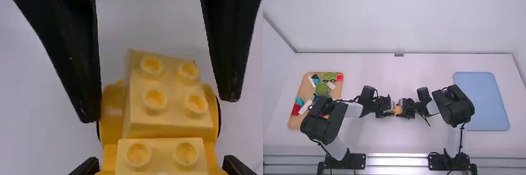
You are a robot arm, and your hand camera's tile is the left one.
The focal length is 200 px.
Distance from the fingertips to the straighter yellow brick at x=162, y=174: 0.030 m.
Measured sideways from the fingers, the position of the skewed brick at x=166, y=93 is 0.001 m to the right.
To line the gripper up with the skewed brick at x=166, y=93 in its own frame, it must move 0.039 m up.
